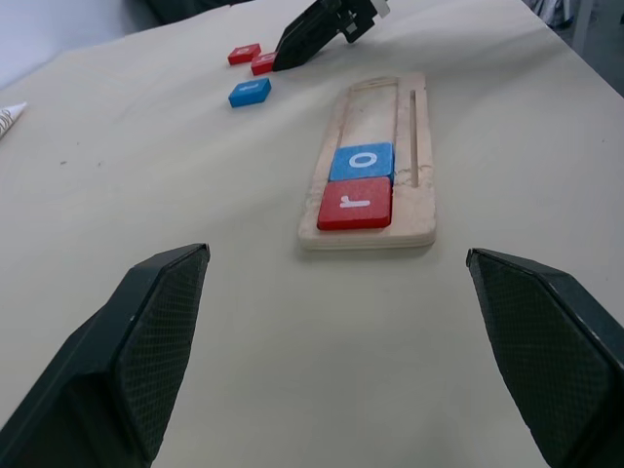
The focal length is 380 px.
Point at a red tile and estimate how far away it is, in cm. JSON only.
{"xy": [358, 204], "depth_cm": 19.0}
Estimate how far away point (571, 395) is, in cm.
6.4
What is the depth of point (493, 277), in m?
0.09
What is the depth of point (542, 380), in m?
0.07
